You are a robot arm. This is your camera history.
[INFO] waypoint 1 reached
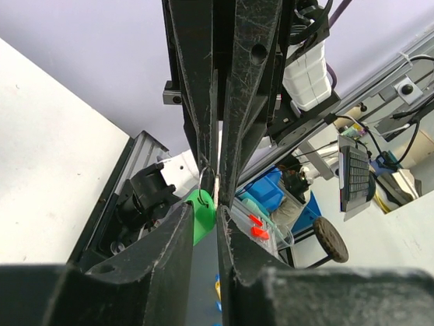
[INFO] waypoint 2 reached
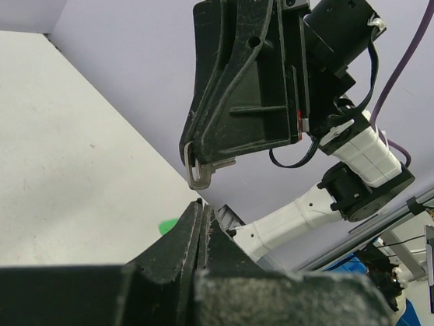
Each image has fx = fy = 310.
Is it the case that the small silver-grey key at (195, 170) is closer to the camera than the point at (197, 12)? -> Yes
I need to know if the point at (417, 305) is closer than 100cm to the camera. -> No
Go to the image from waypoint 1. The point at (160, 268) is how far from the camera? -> The depth is 7.2cm.
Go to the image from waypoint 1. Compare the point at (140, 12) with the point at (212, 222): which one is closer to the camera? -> The nearer one is the point at (212, 222).
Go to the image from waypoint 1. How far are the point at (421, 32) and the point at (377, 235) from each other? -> Estimated: 200.4cm.
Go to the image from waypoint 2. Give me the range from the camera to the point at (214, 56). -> It's roughly 18.8cm from the lens.
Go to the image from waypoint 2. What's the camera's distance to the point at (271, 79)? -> Estimated at 19.4cm.
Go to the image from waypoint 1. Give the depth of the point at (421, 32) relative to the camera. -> Maybe 67.2cm.
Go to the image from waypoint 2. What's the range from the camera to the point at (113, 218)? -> About 61.3cm.
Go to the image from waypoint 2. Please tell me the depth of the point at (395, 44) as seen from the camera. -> The depth is 65.8cm.
